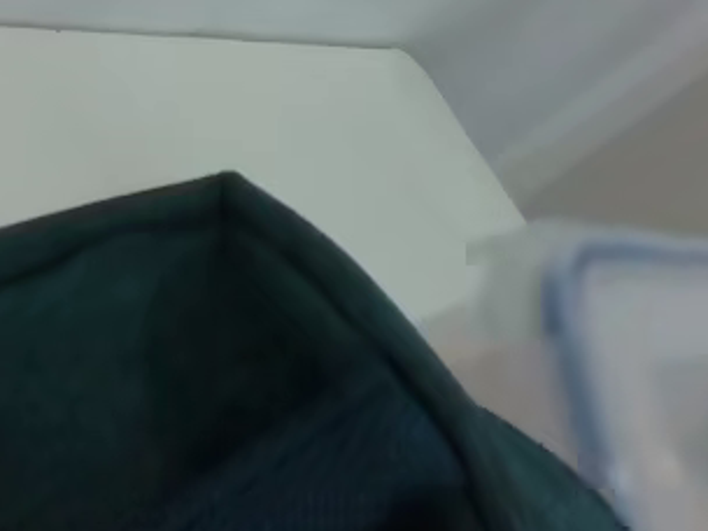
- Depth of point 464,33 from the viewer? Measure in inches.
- It's 37.5 in away.
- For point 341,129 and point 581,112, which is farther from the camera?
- Point 581,112 is further.
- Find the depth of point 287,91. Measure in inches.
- I'd say 29.6 in.
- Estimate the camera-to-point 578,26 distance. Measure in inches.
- It's about 42.5 in away.
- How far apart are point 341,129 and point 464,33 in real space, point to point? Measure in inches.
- 8.2 in
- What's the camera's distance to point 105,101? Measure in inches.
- 23.8 in or so.
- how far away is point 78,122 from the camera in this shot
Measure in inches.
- I'd estimate 22.8 in.
